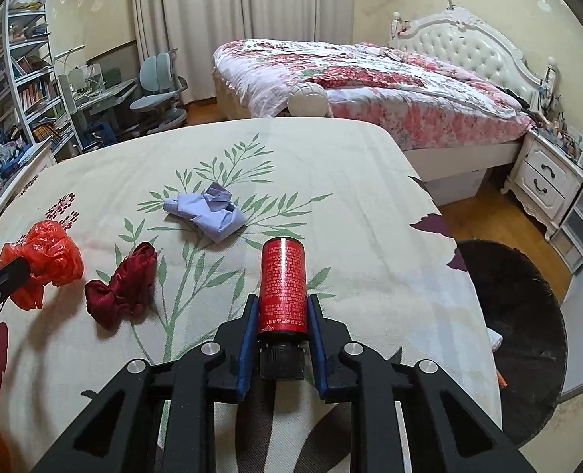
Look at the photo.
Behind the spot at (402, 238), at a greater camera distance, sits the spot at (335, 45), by 59.7 in.
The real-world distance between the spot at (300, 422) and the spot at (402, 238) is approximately 5.7 in.
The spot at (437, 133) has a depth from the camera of 28.6 in.
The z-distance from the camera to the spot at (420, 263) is 6.3 in.
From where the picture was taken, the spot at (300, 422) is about 3.7 in away.
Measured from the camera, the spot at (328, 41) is 91.3 in away.
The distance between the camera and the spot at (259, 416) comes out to 3.8 in.
